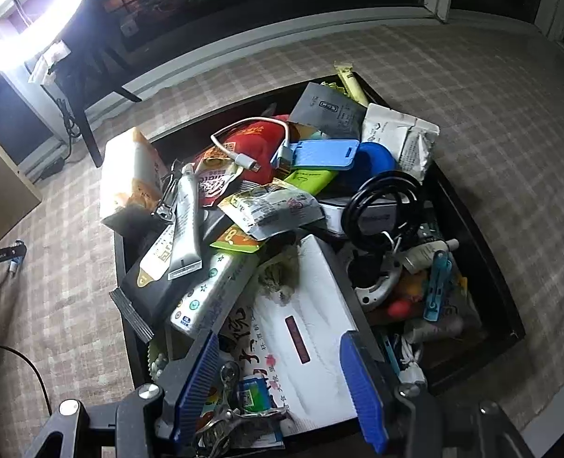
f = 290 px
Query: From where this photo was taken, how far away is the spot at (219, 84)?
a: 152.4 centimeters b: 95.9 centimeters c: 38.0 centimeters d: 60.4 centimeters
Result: c: 38.0 centimeters
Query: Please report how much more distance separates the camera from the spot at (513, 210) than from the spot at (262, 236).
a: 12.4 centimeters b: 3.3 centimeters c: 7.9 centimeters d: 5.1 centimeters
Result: c: 7.9 centimeters
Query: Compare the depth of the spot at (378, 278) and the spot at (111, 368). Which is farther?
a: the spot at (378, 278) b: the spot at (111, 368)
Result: b: the spot at (111, 368)
